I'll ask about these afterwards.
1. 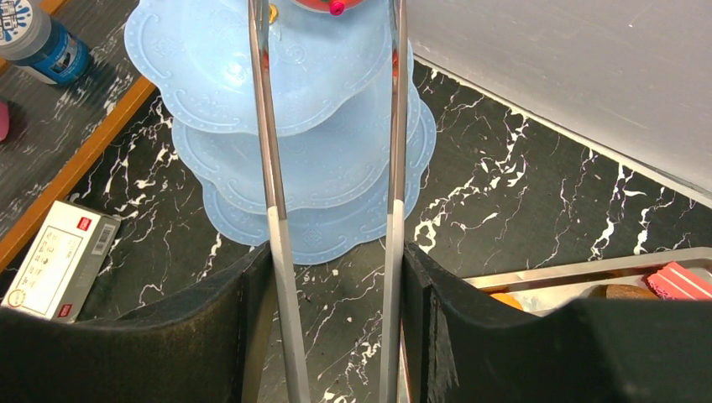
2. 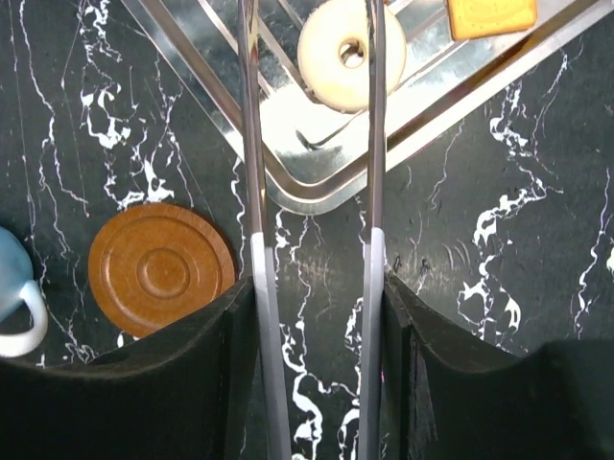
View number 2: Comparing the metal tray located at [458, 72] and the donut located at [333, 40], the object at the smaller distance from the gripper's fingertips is the donut.
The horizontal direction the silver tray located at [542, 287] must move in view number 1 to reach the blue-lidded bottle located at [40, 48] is left.
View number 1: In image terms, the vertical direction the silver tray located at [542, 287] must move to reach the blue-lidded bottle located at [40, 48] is up.
